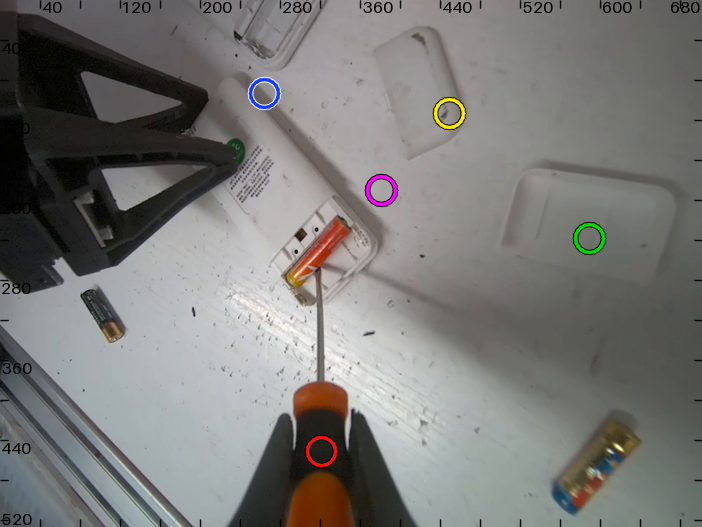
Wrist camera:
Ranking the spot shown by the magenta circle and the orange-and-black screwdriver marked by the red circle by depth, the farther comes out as the spot shown by the magenta circle.
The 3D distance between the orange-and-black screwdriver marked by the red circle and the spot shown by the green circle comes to 13.2 centimeters.
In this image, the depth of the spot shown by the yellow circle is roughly 13.8 centimeters.
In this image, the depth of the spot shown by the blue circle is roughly 16.8 centimeters.
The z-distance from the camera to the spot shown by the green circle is 13.3 centimeters.
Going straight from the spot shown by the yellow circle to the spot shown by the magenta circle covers 4.4 centimeters.
